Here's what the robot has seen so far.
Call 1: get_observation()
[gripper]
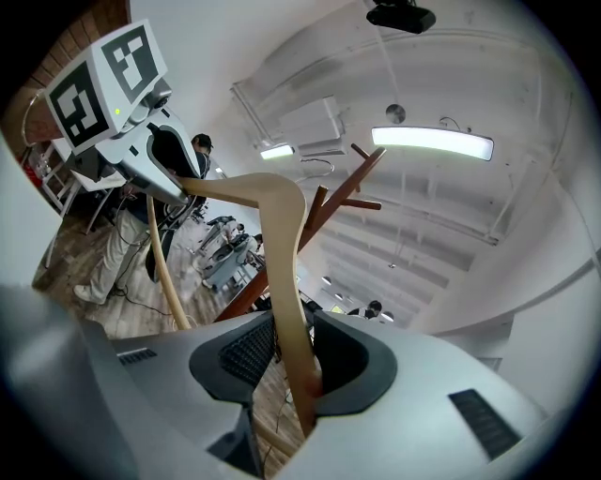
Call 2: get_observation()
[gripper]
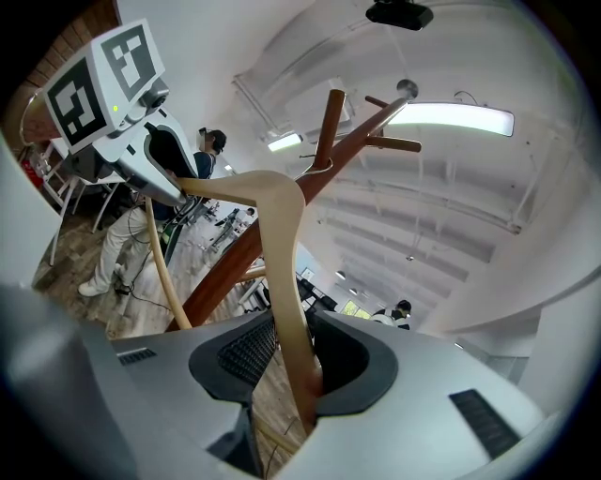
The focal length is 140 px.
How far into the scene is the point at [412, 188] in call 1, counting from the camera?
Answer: 1.80 m
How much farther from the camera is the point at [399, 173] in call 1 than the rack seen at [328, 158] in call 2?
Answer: 1.65 m
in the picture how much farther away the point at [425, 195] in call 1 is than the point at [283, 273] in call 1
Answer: 1.60 m
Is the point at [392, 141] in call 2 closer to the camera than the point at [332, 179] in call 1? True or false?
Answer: true
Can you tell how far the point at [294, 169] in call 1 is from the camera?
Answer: 3.43 m
